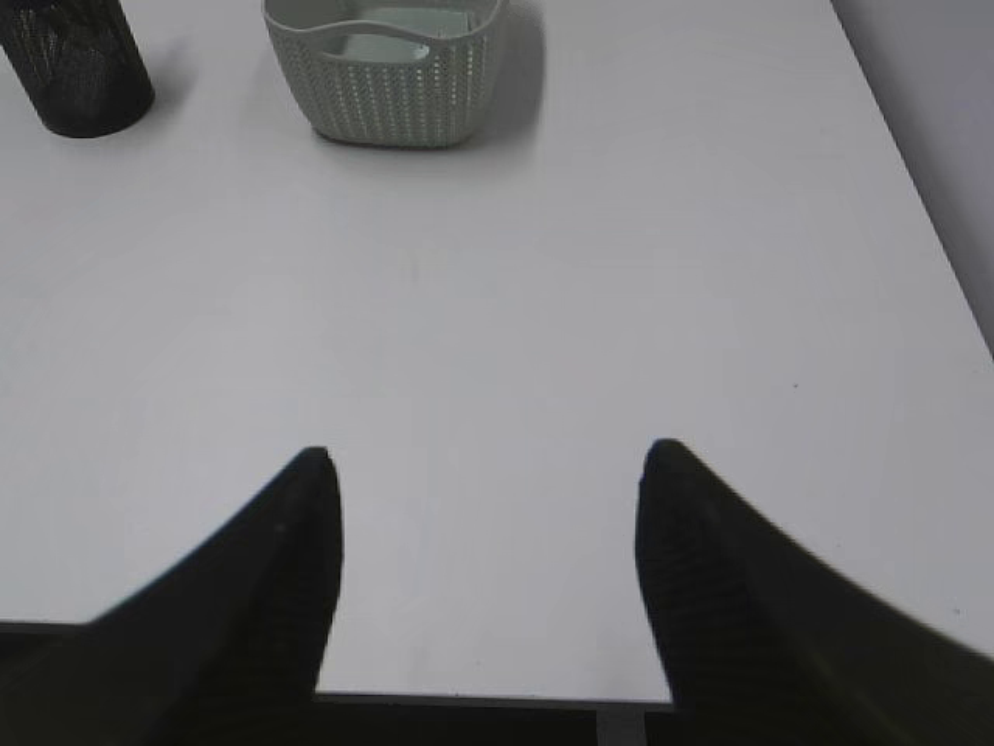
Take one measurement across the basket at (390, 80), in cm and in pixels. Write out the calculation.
Physical size ≈ 13.4 cm
Opposite edges: (284, 74), (497, 74)
Size in the image = 497 − 284 = 213 px
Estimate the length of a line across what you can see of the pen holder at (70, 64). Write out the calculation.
Physical size ≈ 7.6 cm
Opposite edges: (20, 82), (132, 36)
Size in the image = √((132 − 20)² + (82 − 36)²) = 121 px
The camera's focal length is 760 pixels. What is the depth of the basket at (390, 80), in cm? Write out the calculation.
Depth = focal length × physical size / size in the image = 760 × 13.4 / 213 = 47.8 cm
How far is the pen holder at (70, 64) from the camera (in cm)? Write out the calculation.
Depth = focal length × physical size / size in the image = 760 × 7.6 / 121 = 47.7 cm
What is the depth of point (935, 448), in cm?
37.7
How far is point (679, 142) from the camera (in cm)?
52.0
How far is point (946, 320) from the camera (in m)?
0.427
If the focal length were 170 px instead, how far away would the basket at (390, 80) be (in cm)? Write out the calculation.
Depth = focal length × physical size / size in the image = 170 × 13.4 / 213 = 10.7 cm
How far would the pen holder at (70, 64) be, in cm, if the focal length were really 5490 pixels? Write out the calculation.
Depth = focal length × physical size / size in the image = 5490 × 7.6 / 121 = 344.8 cm
